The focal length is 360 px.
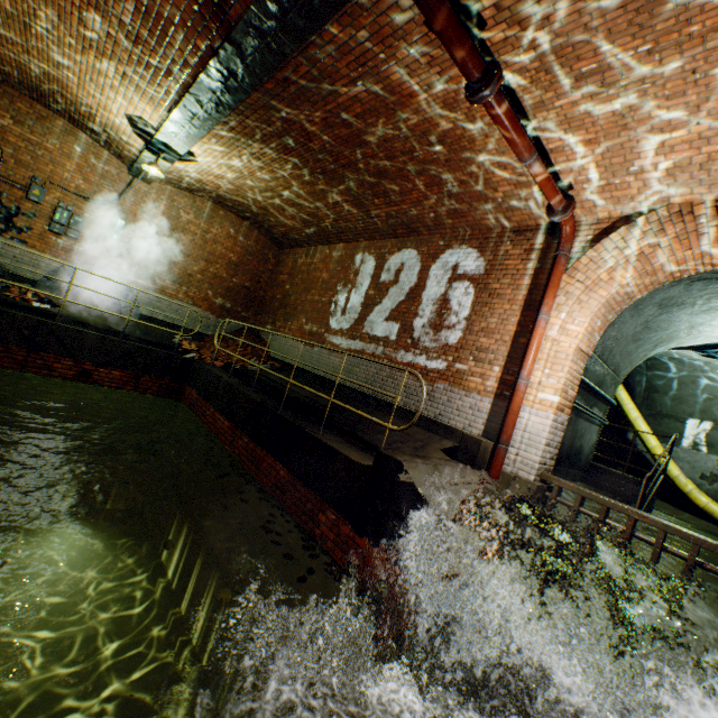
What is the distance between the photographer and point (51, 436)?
820 centimetres

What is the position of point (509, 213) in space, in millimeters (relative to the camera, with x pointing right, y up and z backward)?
(2627, 2529, -6250)

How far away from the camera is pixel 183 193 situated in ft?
35.9

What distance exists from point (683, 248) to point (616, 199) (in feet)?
3.55

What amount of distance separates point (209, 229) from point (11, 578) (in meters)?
9.84

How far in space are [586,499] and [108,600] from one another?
9.91 m

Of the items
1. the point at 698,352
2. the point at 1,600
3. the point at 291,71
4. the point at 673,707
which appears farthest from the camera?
the point at 698,352

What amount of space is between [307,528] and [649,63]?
6.42 metres

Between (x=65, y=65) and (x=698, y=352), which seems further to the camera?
(x=698, y=352)

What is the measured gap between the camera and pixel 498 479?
17.4 ft

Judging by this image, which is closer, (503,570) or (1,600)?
(503,570)

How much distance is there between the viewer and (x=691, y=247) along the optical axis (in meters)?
4.59

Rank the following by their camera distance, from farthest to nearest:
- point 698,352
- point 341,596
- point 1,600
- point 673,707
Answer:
point 698,352, point 1,600, point 341,596, point 673,707

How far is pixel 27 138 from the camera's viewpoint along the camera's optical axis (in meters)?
8.66

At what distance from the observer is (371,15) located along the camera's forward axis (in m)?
3.60

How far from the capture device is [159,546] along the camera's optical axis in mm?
8297

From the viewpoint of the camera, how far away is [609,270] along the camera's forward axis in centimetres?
518

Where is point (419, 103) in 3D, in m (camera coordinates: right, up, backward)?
(0.81, 3.43, -4.82)

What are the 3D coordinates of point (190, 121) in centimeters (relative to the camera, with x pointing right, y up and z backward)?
(-295, 415, -627)

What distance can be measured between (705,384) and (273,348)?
13373mm

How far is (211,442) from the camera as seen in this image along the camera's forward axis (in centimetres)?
782

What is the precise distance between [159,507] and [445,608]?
8.21 metres

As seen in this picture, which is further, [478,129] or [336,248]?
[336,248]
